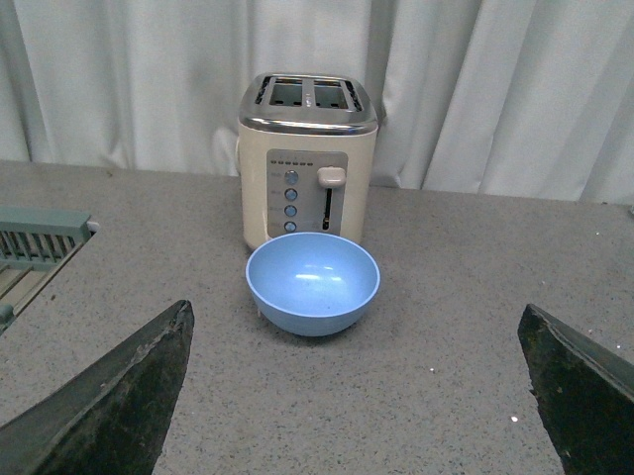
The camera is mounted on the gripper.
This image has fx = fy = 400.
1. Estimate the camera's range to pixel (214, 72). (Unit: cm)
Approximately 62.5 cm.
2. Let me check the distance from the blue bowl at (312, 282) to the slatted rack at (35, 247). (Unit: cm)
Approximately 43.1 cm.
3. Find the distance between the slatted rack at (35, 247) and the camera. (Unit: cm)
Approximately 58.1 cm.
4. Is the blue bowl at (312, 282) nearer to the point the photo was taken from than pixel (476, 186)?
Yes.
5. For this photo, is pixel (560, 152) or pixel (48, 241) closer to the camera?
Pixel (48, 241).
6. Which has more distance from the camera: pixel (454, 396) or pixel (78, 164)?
Pixel (78, 164).
